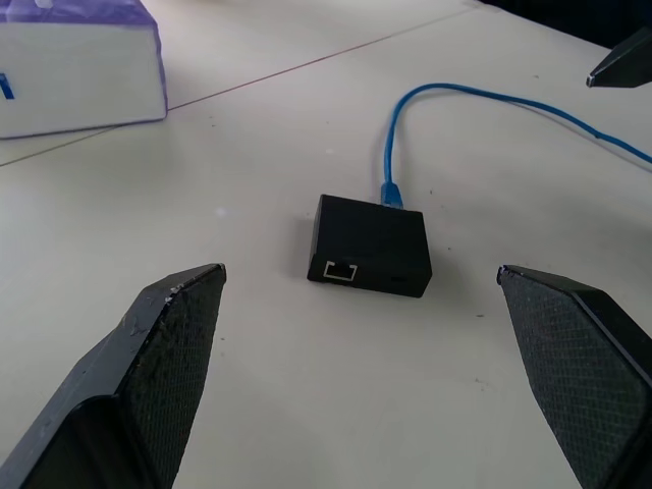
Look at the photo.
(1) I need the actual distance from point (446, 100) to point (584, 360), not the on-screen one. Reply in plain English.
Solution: Approximately 31.1 cm.
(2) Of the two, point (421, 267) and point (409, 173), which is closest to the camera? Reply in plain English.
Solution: Point (421, 267), it seems.
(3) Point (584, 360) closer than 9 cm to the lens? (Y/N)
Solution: Y
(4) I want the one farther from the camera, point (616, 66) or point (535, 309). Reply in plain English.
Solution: Looks like point (616, 66).
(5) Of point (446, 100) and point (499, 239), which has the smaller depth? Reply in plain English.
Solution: Point (499, 239) is nearer the lens.
